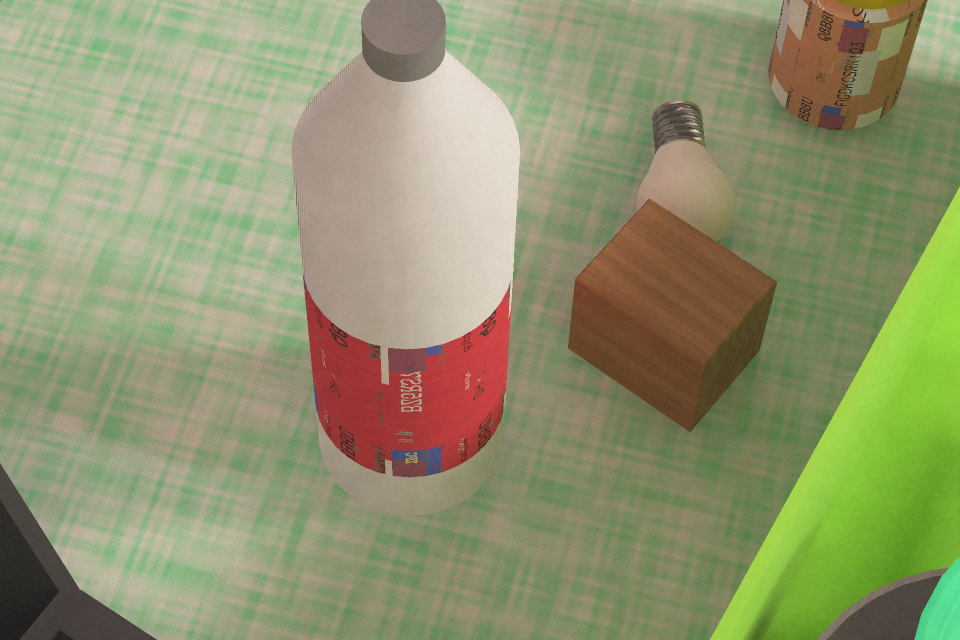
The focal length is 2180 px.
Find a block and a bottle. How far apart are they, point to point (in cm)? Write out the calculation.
Block: at (669, 314), depth ~ 99.7 cm
Bottle: at (407, 264), depth ~ 82.8 cm
Gap in the image plane ~ 11.6 cm
Depth gap = 99.7 - 82.8 = 16.9 cm
Total distance = sqrt(gap in the image plane**2 + depth gap**2) = sqrt(11.6**2 + 16.9**2) = 20.5 cm
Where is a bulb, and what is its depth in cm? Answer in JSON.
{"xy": [686, 171], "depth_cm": 106.0}
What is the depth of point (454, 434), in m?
0.957
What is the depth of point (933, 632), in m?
0.830
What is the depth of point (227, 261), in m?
1.086
